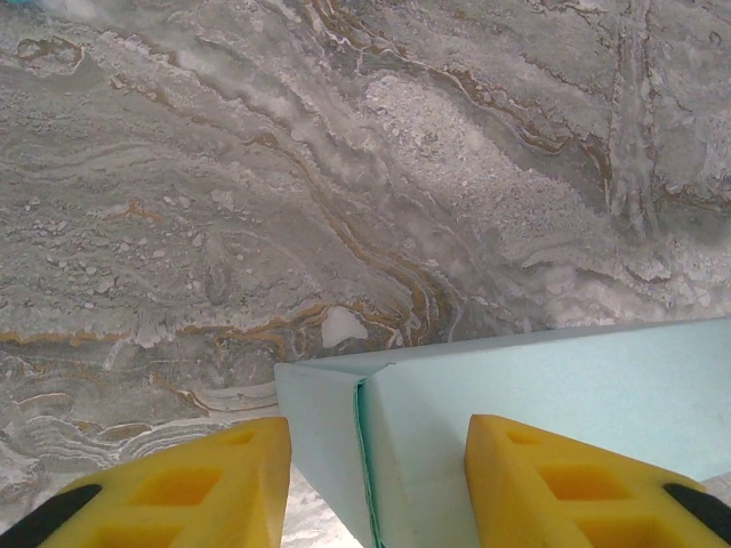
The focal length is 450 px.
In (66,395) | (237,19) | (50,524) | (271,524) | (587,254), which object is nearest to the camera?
(50,524)

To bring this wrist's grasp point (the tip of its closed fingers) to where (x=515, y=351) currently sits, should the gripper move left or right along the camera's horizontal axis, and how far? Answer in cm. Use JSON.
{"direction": "right", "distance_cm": 3.5}

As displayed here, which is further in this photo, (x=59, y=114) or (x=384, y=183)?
(x=384, y=183)

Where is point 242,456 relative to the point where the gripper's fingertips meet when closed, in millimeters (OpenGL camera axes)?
(-22, 6, 21)

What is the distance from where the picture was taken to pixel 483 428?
0.268 feet

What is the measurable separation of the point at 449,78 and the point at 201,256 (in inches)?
6.40

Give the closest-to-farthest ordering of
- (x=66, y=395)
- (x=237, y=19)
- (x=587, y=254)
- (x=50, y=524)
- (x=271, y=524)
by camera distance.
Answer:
1. (x=50, y=524)
2. (x=271, y=524)
3. (x=66, y=395)
4. (x=237, y=19)
5. (x=587, y=254)

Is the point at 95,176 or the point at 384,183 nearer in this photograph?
the point at 95,176

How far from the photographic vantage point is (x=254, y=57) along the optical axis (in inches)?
8.08

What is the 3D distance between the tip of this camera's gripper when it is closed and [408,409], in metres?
0.010

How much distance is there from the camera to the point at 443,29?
0.248 m

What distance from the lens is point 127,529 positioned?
0.058 m

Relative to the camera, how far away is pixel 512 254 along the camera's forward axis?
0.805ft

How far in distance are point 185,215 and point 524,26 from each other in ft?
0.752

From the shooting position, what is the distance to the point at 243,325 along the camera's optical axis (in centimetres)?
18.9

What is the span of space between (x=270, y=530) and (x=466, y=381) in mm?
52

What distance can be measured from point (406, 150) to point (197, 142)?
0.100 metres

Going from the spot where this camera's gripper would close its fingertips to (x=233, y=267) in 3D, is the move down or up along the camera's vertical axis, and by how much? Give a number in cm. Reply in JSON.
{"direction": "up", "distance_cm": 3.8}

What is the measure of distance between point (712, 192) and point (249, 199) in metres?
0.324

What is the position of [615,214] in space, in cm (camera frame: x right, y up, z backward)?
(15.3, 3.8, -27.9)

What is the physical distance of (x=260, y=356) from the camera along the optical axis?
189mm

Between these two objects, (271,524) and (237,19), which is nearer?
(271,524)

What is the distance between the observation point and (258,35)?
207 mm

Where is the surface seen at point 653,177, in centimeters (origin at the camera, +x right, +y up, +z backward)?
(18.9, 6.5, -29.7)

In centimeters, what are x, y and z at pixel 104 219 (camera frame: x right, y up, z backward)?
(-10.4, 2.2, -17.4)

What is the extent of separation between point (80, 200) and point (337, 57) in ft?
0.438

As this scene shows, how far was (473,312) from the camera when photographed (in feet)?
0.758
